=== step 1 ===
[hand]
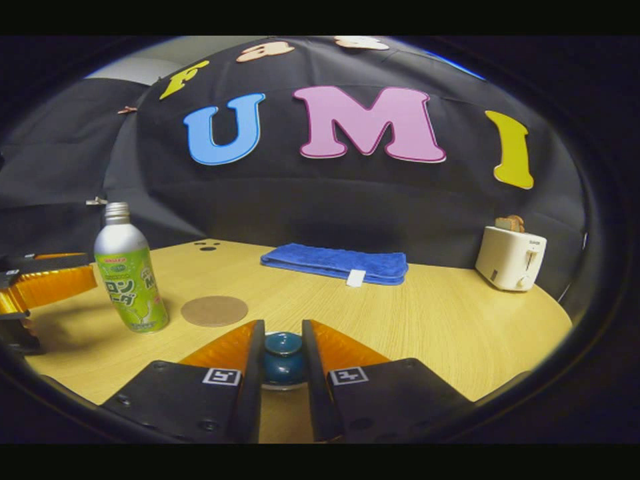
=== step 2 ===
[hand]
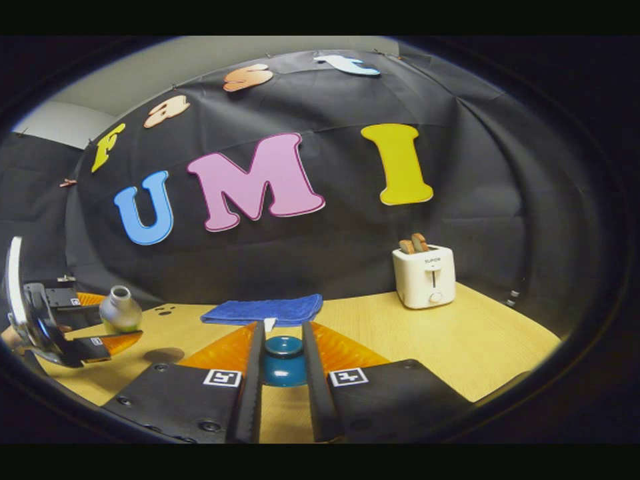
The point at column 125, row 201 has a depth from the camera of 609 millimetres.
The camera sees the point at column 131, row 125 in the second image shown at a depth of 531 millimetres.
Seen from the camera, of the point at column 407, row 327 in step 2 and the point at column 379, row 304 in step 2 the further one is the point at column 379, row 304 in step 2.
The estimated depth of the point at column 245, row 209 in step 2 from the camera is 582 millimetres.
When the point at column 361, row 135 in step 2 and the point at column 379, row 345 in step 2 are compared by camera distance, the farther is the point at column 361, row 135 in step 2.
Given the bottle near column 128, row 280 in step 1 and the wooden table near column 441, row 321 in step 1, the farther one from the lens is the wooden table.
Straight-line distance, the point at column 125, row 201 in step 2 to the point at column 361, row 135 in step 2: 893 millimetres.
